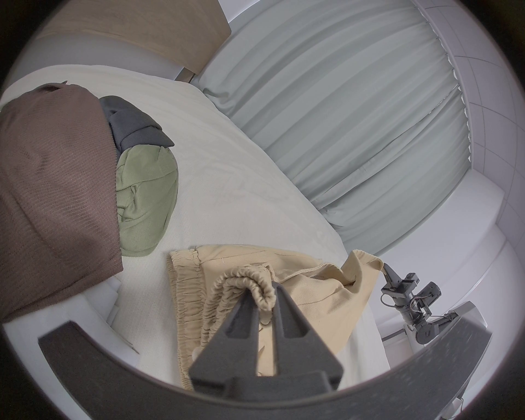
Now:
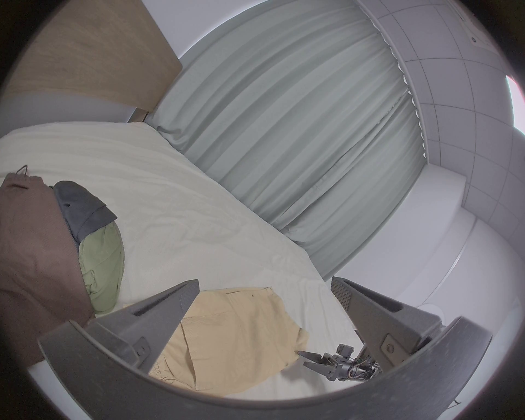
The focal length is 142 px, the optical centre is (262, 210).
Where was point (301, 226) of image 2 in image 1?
[341, 209]
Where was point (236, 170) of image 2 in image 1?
[283, 140]
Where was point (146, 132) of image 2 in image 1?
[193, 90]
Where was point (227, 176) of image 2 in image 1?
[273, 145]
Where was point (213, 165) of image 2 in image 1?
[260, 132]
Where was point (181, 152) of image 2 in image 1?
[228, 116]
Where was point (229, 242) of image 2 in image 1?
[281, 205]
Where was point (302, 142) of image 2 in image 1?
[354, 119]
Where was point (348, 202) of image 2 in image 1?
[391, 191]
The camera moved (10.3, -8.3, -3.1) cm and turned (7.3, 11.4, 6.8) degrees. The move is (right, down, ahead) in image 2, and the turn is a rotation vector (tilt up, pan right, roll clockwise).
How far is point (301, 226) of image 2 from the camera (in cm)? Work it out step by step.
Match in image 1: (341, 209)
Lens distortion: too large to triangulate
Depth by eye ≈ 145.2 cm
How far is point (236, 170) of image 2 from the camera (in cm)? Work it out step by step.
Match in image 1: (283, 140)
Lens distortion: too large to triangulate
Depth by eye ≈ 109.8 cm
